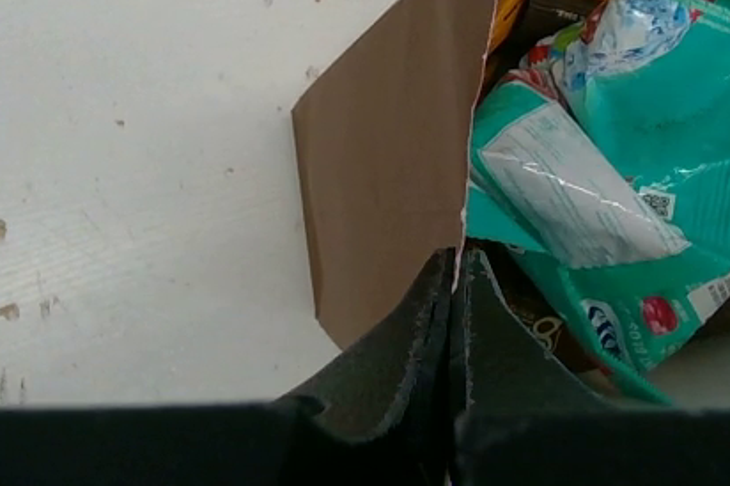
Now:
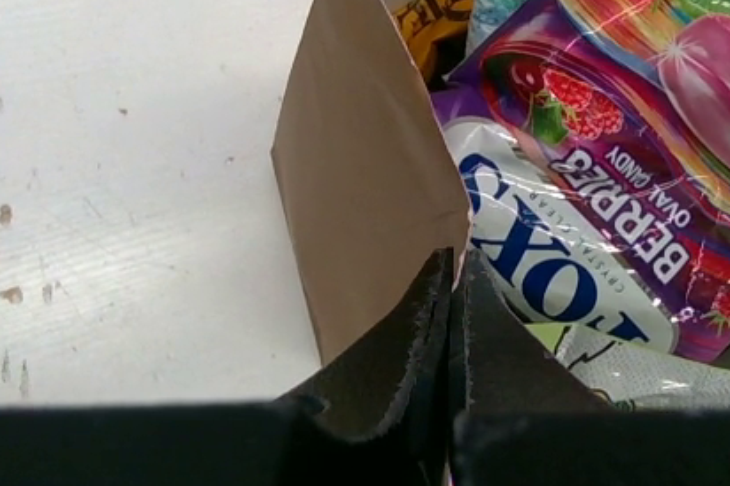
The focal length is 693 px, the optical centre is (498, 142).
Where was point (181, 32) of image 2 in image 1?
[178, 42]
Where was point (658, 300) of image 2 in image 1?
moved
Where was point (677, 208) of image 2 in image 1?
moved
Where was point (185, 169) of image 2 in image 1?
[184, 181]
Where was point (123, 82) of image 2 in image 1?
[119, 93]
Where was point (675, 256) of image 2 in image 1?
moved
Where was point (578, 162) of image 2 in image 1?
moved
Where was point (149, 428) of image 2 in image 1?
on the gripper
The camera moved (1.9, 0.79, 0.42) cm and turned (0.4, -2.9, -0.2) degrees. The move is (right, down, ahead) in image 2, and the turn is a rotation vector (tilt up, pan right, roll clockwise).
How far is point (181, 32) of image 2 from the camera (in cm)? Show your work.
In image 1: (178, 42)
Lens distortion: small
With the camera's turn undone = (178, 42) rotated by (-0.4, 2.9, 0.2) degrees = (220, 48)
Shift in x = 220 - 181 = 39 px
Pixels from centre = 220 - 498 = -278 px
Depth = (focal length · move right - pixels from centre · move ahead) / shift = (693 · 1.9 - (-278) · 0.42) / 39 = (1316.7 - (-116.76)) / 39 = 1433.46 / 39 = 36.8 cm
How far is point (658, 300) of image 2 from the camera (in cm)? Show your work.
In image 1: it moved, so can't triangulate
Depth ≈ 18.4 cm
